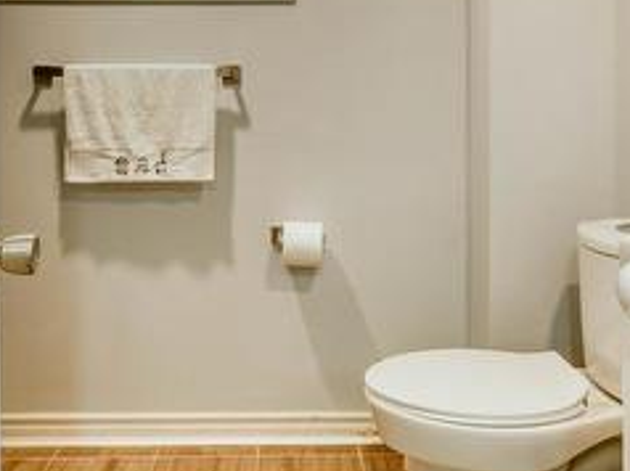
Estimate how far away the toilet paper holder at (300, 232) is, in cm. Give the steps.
Opposite edges: (270, 239), (325, 232)
Actual size ≈ 17.5 cm
Apparent size = √((325 - 270)² + (239 - 232)²) = 55 px
Focal length ≈ 640 px
Depth = focal length × actual size / apparent size = 640 × 17.5 / 55 = 203.6 cm
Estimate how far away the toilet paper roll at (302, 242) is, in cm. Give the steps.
Opposite edges: (302, 221), (302, 268)
Actual size ≈ 14.4 cm
Apparent size = 268 - 221 = 47 px
Depth = focal length × actual size / apparent size = 640 × 14.4 / 47 = 196.1 cm
